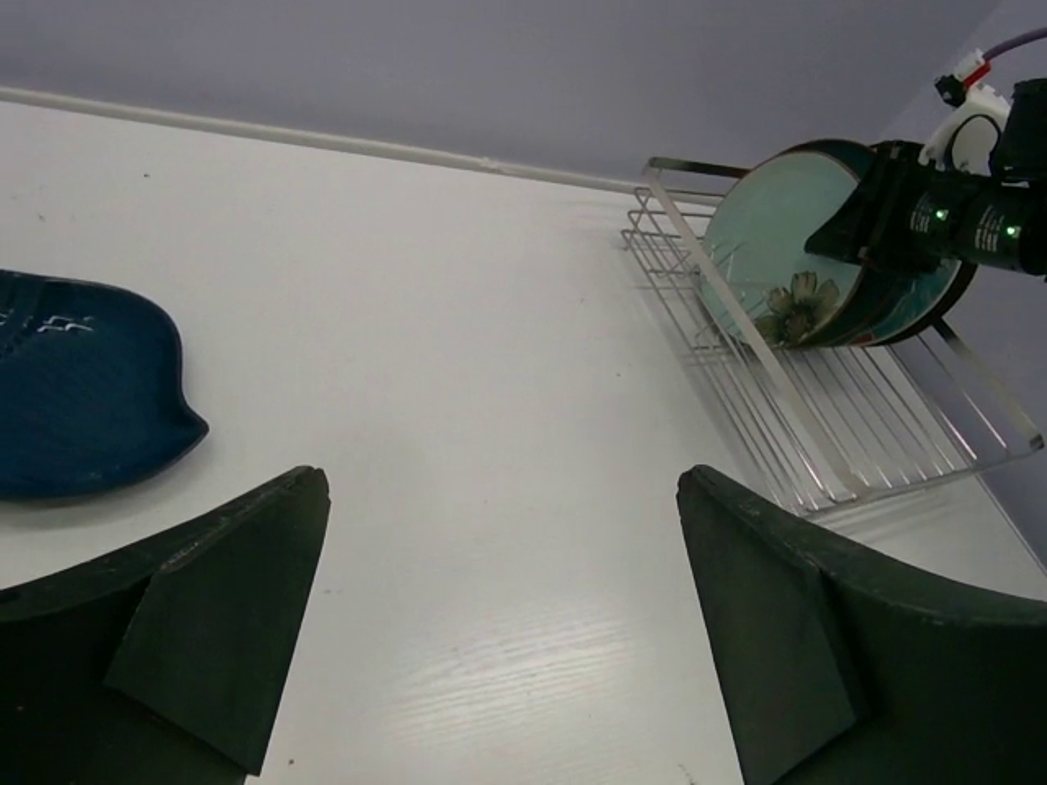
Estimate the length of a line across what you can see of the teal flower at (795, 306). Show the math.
Physical size ≈ 5.7 cm
Endpoints: (781, 288), (815, 330)
Apparent size = √((815 − 781)² + (330 − 288)²) = 54 px
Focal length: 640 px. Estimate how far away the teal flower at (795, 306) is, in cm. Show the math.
Distance = focal length × physical size / apparent size = 640 × 5.7 / 54 = 67.6 cm
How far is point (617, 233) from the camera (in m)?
0.750
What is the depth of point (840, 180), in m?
0.606
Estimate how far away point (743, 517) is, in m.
0.107
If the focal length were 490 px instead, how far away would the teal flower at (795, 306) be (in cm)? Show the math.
Distance = focal length × physical size / apparent size = 490 × 5.7 / 54 = 51.7 cm
